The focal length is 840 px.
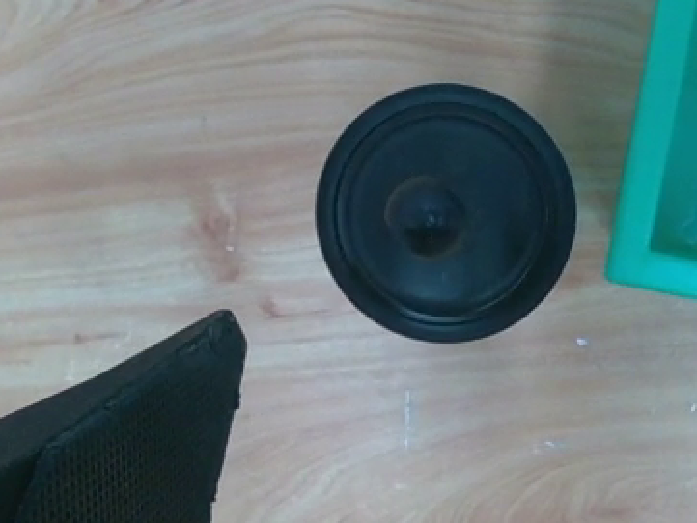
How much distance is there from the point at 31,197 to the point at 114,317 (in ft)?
0.18

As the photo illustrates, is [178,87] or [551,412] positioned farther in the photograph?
[178,87]

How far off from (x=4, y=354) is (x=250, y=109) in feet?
0.45

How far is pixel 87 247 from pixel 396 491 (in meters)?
0.15

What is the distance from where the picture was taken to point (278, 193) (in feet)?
1.04

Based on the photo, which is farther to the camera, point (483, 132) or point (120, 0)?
point (120, 0)

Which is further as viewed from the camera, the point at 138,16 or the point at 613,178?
the point at 138,16

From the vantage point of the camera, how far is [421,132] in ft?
0.63

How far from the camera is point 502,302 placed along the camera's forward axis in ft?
0.63

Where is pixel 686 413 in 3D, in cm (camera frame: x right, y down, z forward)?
(12.4, 5.6, 28.9)

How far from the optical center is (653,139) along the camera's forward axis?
0.21m

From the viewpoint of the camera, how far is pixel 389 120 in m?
0.19

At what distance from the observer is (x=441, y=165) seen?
19.1 cm

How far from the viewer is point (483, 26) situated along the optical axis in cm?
29.5

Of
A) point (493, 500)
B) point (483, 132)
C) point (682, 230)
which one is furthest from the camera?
point (493, 500)

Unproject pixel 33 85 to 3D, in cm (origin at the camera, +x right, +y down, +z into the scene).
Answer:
(-11.6, -6.6, 33.4)

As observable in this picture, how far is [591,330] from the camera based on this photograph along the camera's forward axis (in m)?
0.29

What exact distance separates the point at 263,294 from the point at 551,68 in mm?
134

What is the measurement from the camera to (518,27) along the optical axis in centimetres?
29.2

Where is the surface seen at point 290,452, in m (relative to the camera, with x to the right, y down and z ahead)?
(-0.021, 0.073, 0.323)

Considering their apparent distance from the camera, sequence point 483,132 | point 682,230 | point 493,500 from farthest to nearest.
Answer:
point 493,500 > point 682,230 > point 483,132

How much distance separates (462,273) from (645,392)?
13.6cm

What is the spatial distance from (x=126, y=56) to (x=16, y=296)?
0.10 meters
